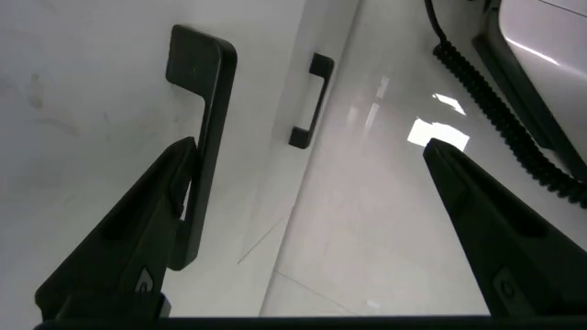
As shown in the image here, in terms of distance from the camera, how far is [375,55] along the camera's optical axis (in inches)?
18.18

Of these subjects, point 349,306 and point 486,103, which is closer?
point 486,103

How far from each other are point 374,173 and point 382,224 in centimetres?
9.6

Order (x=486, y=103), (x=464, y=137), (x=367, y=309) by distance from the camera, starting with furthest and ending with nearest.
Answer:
1. (x=367, y=309)
2. (x=464, y=137)
3. (x=486, y=103)

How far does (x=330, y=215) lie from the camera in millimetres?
564

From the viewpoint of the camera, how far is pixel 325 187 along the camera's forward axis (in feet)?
1.80

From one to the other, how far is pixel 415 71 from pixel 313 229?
330 millimetres

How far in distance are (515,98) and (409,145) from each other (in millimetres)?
220

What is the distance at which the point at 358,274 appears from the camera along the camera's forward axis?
585 mm

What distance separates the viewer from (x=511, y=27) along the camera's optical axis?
23.9cm

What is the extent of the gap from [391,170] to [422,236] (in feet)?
0.43

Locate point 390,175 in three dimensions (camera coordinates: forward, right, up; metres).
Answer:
(0.510, 0.165, -0.013)

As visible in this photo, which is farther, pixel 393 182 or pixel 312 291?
pixel 312 291

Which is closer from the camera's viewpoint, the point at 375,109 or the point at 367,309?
the point at 375,109

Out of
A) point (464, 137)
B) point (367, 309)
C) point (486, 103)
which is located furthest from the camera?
point (367, 309)

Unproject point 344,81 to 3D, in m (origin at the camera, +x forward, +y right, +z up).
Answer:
(0.486, 0.083, 0.141)

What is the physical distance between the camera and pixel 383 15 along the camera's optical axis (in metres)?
0.44

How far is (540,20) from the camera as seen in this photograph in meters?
0.23

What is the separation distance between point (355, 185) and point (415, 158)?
0.11 m

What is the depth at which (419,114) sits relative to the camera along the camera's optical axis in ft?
1.54

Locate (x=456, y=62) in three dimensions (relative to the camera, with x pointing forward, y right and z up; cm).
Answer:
(37.0, 20.3, 13.0)

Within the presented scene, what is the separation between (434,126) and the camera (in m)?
0.47

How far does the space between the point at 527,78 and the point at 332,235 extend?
0.41 meters
